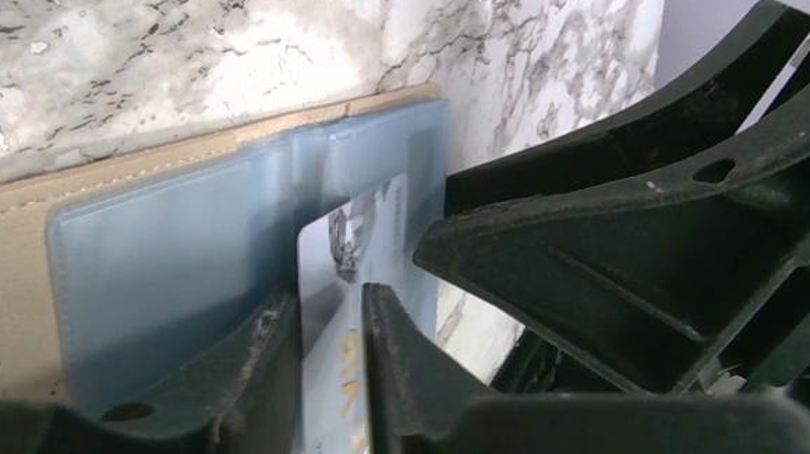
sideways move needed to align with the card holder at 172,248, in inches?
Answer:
left: 1.2 inches
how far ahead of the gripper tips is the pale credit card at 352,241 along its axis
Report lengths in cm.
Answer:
roughly 1.7 centimeters
